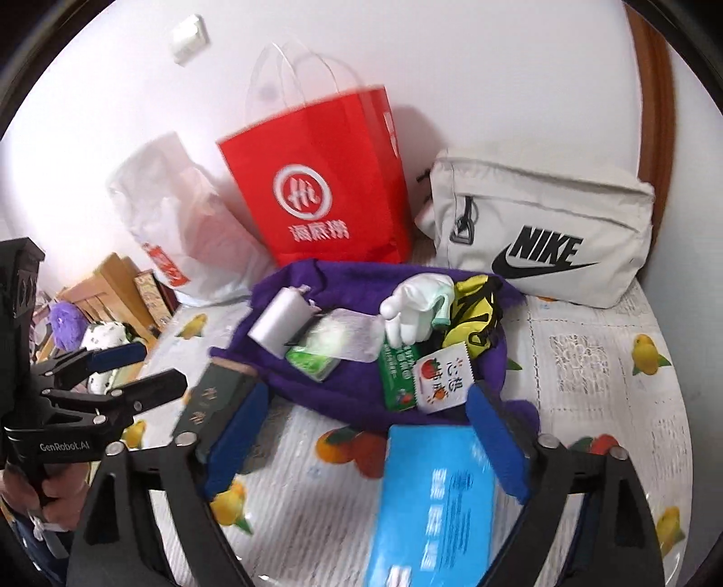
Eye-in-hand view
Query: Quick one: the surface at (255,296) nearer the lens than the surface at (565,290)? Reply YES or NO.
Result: NO
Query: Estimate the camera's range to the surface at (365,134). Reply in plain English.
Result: Close to 10.9 in.
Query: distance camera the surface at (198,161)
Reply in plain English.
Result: I'd estimate 17.6 in.
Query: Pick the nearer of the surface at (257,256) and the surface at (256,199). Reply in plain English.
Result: The surface at (256,199).
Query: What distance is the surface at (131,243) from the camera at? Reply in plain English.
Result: The camera is 25.8 in from the surface at (131,243).
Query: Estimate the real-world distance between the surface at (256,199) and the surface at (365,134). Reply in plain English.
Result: Around 7.8 in, point to point.
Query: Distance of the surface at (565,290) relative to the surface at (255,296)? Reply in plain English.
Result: Roughly 17.4 in.
